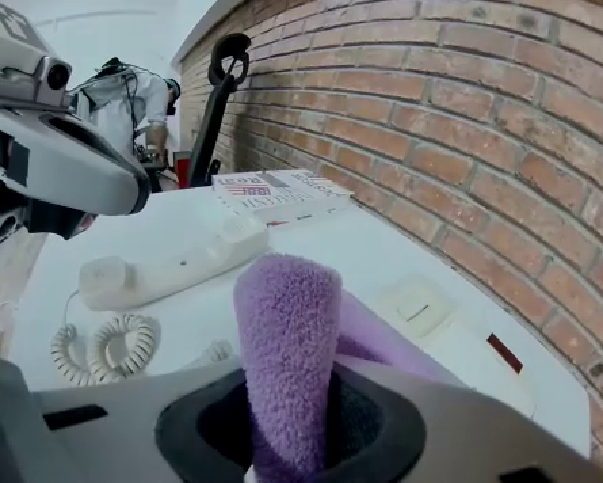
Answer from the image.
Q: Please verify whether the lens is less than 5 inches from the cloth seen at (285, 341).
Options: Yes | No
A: Yes
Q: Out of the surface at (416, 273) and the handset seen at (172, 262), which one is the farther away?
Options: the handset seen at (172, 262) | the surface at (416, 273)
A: the surface at (416, 273)
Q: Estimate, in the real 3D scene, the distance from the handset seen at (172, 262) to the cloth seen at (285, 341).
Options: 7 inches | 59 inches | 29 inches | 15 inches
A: 7 inches
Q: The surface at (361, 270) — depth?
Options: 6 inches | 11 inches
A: 11 inches
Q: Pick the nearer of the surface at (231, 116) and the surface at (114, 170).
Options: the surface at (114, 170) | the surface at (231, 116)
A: the surface at (114, 170)
